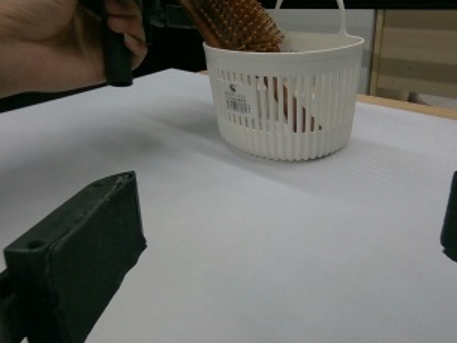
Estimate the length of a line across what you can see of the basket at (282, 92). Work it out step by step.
Real size ≈ 15.1 cm
Opposite edges: (217, 123), (360, 54)
Apparent size = √((360 − 217)² + (123 − 54)²) = 159 px
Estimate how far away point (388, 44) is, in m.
1.373
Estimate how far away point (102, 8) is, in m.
0.295
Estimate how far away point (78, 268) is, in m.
0.063
